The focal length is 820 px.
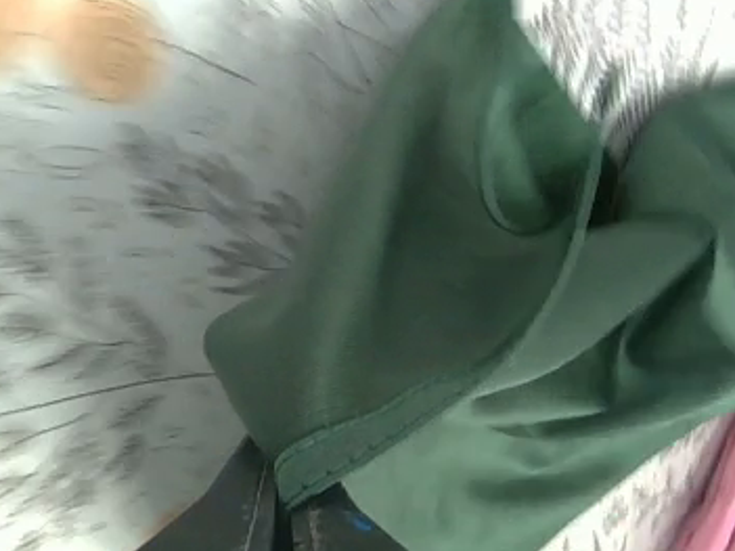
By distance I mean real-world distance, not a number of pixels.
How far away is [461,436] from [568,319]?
59mm

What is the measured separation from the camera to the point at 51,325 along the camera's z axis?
0.702 feet

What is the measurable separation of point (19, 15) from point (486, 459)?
0.216 m

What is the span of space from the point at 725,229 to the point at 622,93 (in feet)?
0.256

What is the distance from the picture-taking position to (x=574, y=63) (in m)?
0.351

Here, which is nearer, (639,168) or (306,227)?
(306,227)

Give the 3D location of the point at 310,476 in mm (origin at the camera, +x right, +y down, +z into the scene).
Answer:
(-8, 29, 116)

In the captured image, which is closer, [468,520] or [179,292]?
[179,292]

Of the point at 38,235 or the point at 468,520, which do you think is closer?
the point at 38,235

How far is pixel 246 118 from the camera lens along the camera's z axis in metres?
0.245

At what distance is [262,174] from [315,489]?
0.513 ft

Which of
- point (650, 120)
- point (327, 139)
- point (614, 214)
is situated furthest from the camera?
point (650, 120)

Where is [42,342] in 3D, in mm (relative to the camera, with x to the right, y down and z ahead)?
(-87, 18, 213)

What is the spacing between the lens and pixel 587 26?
0.353 m

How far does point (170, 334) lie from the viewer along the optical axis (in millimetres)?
241

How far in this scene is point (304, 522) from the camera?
9.7 cm

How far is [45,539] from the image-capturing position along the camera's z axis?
0.738ft

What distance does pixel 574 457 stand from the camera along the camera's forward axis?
336 millimetres

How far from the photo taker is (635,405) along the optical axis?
32.6cm

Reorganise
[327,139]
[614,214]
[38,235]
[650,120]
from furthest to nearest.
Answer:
[650,120] > [614,214] > [327,139] > [38,235]

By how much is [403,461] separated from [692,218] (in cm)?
15.6

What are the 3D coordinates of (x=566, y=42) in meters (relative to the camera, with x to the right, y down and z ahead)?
(0.078, -0.092, 0.345)

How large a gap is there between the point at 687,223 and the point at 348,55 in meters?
0.155
